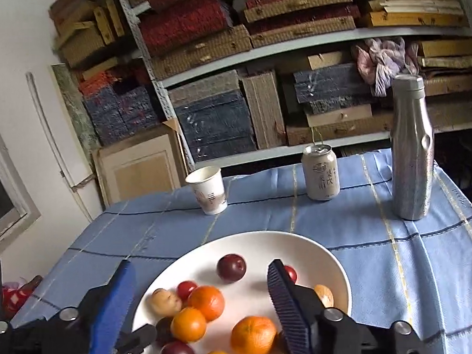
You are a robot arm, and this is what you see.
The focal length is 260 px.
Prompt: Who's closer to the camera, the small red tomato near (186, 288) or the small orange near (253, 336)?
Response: The small orange.

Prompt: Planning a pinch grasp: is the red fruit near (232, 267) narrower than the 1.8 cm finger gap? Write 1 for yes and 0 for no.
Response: 0

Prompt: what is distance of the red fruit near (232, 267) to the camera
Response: 321 mm.

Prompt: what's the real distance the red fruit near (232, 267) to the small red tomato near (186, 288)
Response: 66 mm.

